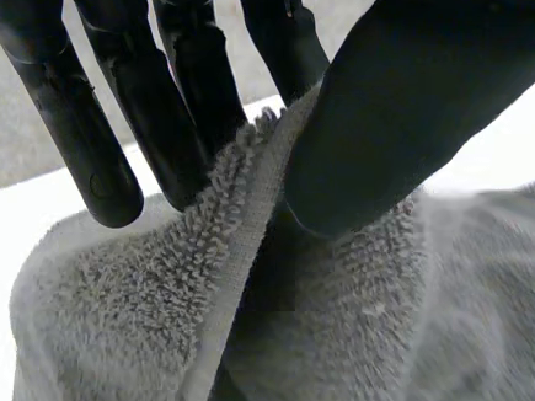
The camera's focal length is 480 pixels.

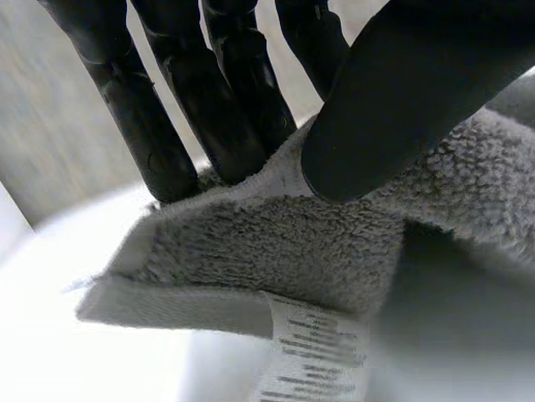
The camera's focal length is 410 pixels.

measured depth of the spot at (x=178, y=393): 22 centimetres
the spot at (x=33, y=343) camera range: 32 centimetres
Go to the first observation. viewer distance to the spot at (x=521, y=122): 58 centimetres
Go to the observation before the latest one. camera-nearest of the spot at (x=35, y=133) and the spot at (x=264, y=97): the spot at (x=35, y=133)
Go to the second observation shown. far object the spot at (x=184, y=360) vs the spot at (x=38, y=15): the spot at (x=38, y=15)
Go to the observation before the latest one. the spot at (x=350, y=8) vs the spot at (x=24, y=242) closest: the spot at (x=24, y=242)
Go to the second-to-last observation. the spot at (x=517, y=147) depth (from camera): 51 centimetres
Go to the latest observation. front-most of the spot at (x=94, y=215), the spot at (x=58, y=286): the spot at (x=58, y=286)
